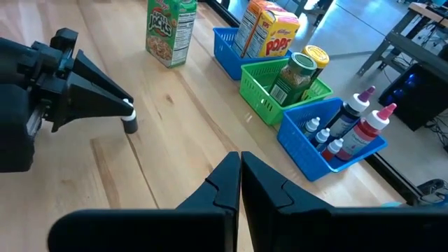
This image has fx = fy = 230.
1. Is a small rightward camera yaw a good way to centre the white cap near (334, 145)?
yes
2. Placing cropped thumbnails of the small bottle near (361, 135) and the green-lidded jar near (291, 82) side by side in their original left-to-right order, which would be at the left end, the small bottle near (361, 135) or the green-lidded jar?
the green-lidded jar
3. If the photo were cut vertically halfway between the small bottle near (361, 135) and the green-lidded jar, would the green-lidded jar be on the right or left piece?
left
4. If you stood behind the camera looking the way it points, which hand would be on the side of the white cap near (334, 145): left or right?
right
